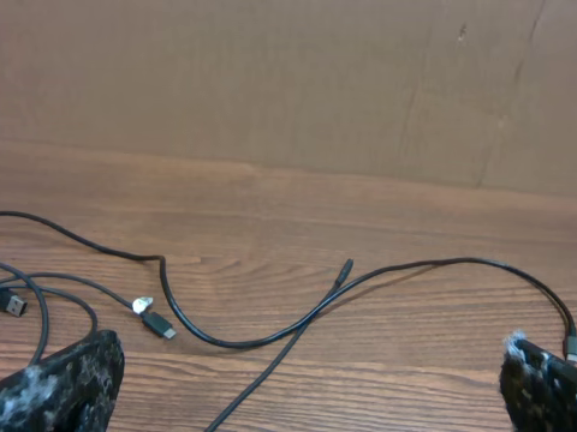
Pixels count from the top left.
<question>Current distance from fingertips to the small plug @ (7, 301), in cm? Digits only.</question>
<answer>31.9</answer>
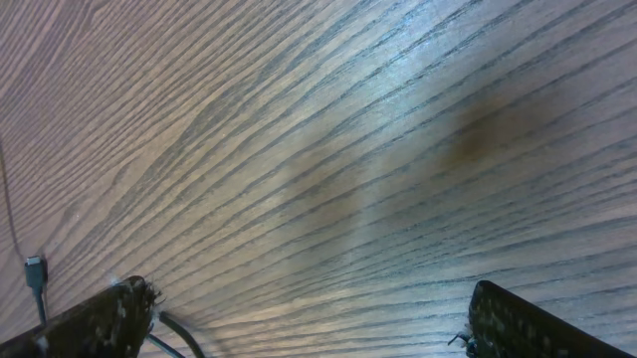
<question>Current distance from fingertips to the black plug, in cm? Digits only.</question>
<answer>30.2</answer>
